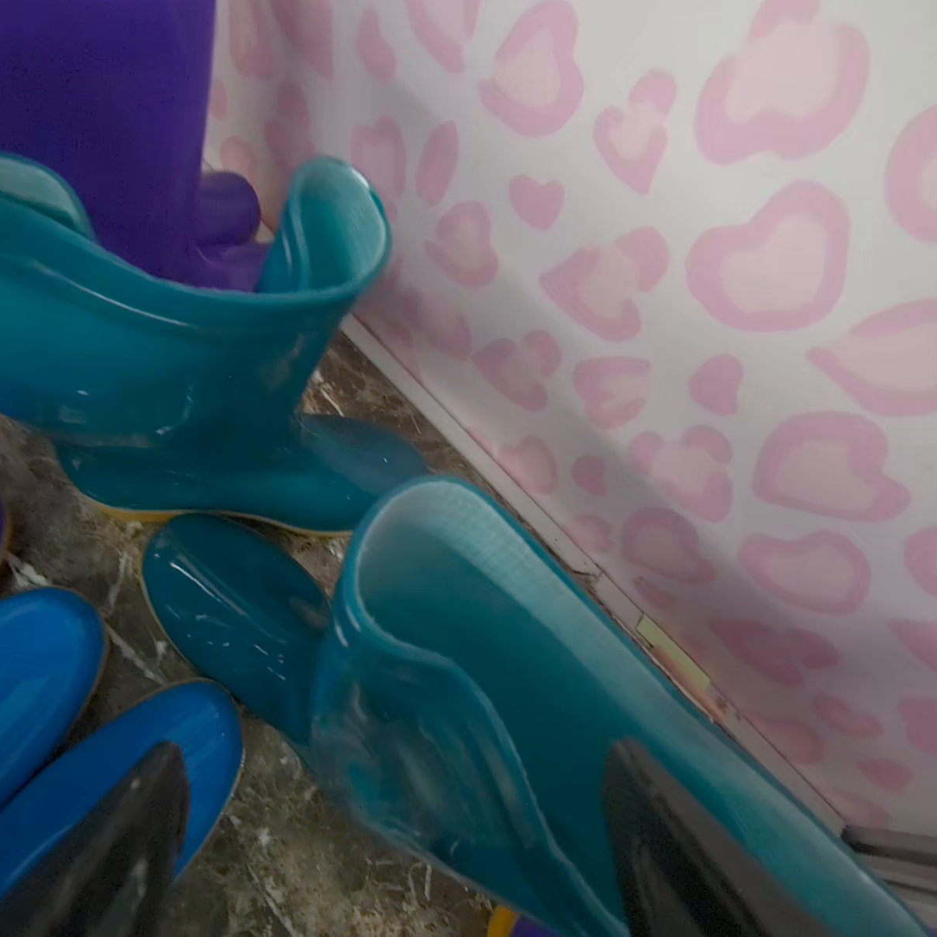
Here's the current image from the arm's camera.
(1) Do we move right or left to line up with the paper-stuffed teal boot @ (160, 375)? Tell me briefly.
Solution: Easy: left.
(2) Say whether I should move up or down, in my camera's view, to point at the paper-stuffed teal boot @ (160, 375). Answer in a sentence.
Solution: Nudge it up.
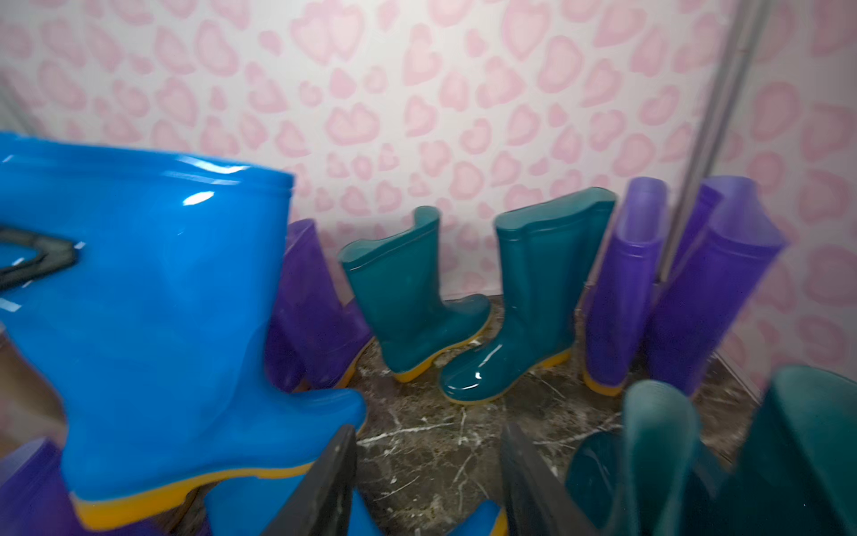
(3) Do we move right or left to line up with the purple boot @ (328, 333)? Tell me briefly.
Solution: Easy: left.
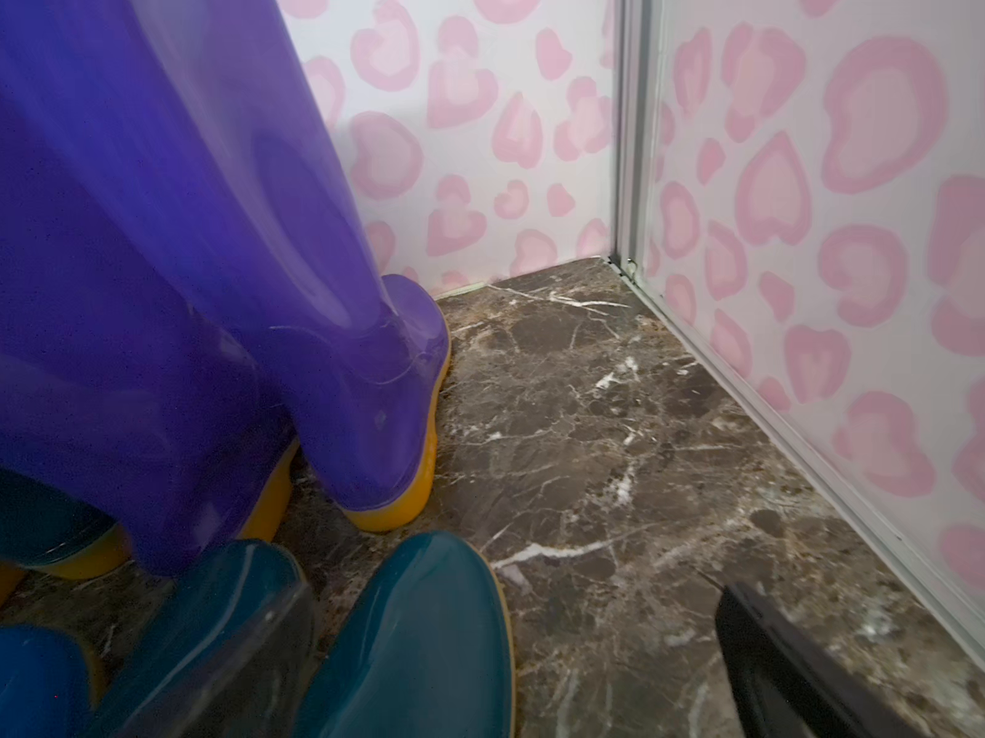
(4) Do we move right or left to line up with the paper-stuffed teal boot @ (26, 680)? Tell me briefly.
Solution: Easy: left.
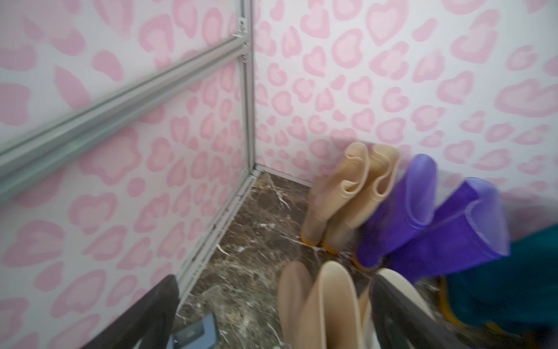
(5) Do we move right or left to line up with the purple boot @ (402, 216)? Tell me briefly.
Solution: Easy: right.
